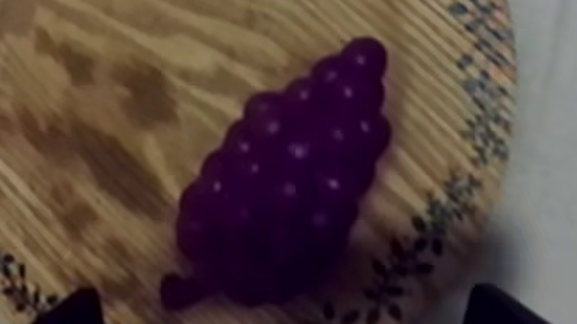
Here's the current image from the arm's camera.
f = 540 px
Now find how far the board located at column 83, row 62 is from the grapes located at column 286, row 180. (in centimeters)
Approx. 12.6 cm.
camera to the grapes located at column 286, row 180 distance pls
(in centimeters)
Approx. 23.4 cm.
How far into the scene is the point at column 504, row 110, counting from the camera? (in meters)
Approx. 0.225 m.
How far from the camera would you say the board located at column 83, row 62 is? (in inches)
Approx. 10.5 in.
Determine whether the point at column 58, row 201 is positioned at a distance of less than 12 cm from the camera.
No.
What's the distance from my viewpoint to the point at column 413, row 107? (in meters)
Approx. 0.235 m.
